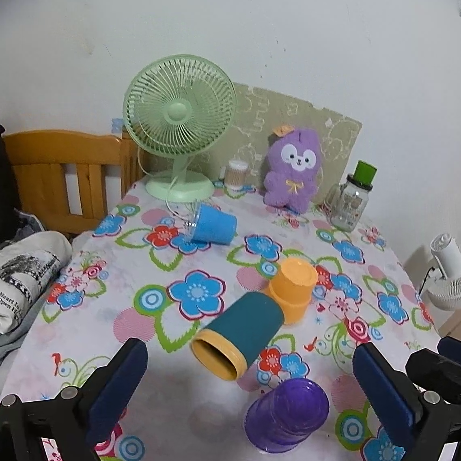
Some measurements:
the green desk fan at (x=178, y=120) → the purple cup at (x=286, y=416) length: 46.3 cm.
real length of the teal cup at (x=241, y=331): 11.7 cm.
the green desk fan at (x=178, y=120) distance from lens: 38.0 cm.
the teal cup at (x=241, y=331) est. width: 6.0 cm.
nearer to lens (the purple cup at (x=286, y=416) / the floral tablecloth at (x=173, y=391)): The purple cup.
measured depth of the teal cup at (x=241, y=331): 25.8 cm.
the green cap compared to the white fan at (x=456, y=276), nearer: The green cap.
